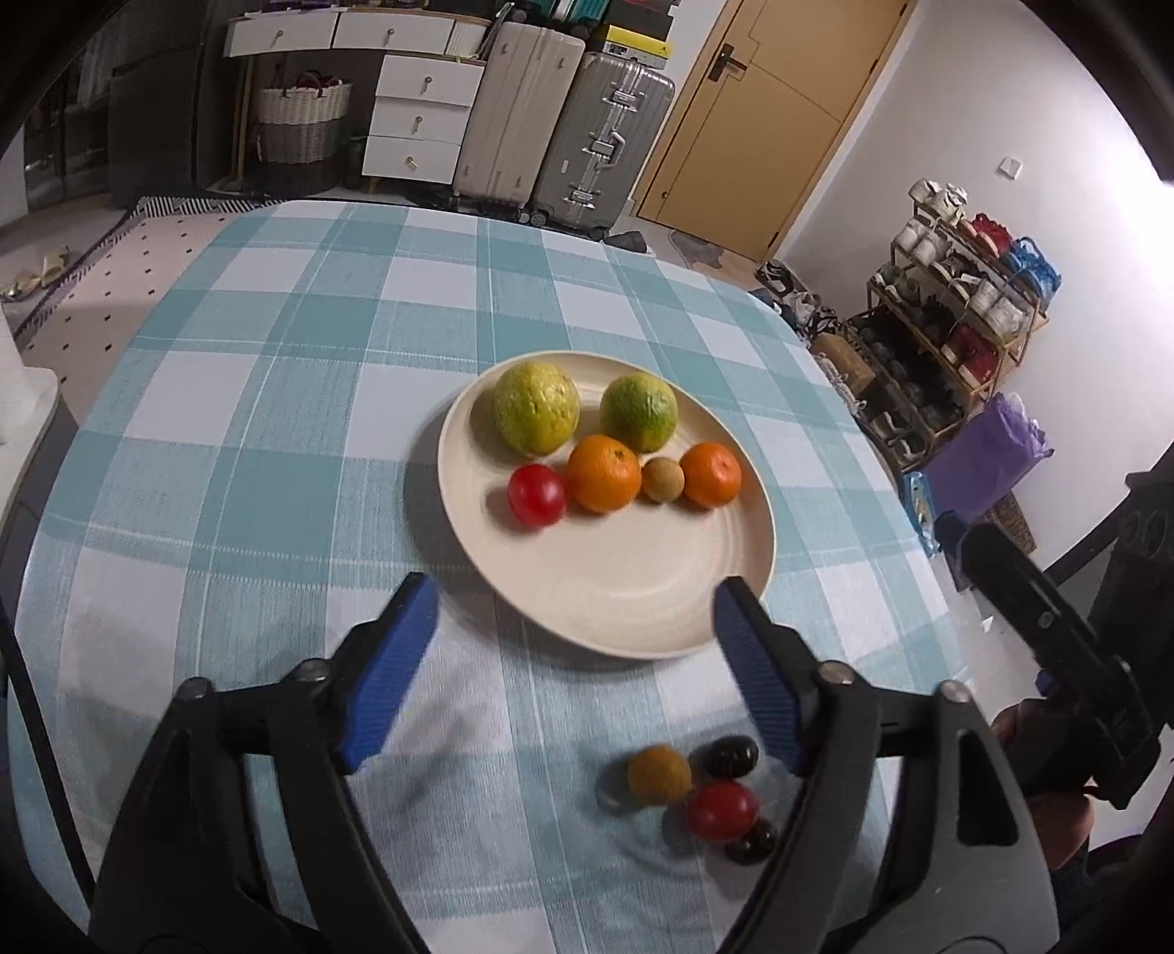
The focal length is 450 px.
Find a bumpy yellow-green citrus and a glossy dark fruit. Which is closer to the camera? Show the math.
Bumpy yellow-green citrus: at (534, 406), depth: about 25.2 cm
Glossy dark fruit: at (731, 754), depth: about 18.4 cm
Comparison: 18.4 < 25.2
Answer: glossy dark fruit
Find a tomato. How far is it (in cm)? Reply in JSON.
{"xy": [721, 809], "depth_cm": 15.8}
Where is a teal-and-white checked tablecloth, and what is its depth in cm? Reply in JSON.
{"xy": [294, 441], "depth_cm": 23.5}
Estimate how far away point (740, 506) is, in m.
0.311
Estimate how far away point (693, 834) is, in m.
0.168
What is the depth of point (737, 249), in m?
2.489
